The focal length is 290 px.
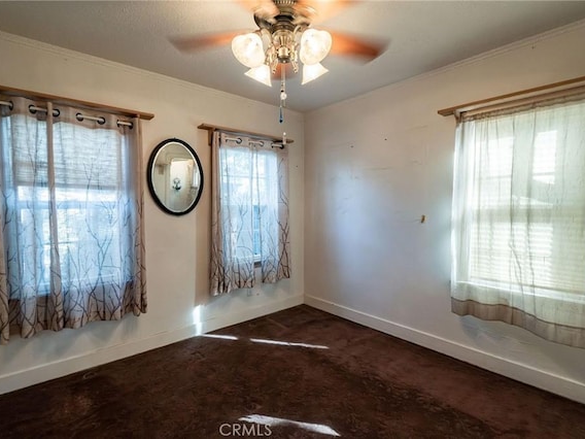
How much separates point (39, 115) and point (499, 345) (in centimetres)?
384

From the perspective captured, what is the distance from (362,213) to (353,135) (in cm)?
88

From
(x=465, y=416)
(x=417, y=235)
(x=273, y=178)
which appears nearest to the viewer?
(x=465, y=416)

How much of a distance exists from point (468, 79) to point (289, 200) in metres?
2.18

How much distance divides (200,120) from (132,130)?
2.24 ft

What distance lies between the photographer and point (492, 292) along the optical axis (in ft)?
7.42

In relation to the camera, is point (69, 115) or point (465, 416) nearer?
point (465, 416)

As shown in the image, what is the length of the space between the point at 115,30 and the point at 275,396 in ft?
8.96

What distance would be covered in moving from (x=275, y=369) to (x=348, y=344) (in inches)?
31.4

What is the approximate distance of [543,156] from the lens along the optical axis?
203 centimetres

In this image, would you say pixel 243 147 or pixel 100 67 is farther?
pixel 243 147

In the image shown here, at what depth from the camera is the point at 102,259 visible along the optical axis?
234 cm

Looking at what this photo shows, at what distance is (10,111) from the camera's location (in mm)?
1981

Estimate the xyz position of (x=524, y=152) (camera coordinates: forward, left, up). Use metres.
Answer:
(2.10, -1.65, 0.48)

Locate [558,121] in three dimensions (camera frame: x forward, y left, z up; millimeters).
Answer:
(1968, -1770, 654)

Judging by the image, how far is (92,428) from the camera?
1.73 meters

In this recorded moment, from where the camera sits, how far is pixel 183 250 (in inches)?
113

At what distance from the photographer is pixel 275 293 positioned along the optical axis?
367 centimetres

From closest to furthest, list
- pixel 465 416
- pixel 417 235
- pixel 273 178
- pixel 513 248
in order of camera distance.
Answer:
pixel 465 416 < pixel 513 248 < pixel 417 235 < pixel 273 178

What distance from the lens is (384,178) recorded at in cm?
302

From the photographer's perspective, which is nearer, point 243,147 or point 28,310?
point 28,310

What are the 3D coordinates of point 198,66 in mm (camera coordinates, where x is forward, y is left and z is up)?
(2498, 807, 1308)

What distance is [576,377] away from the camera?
198 cm
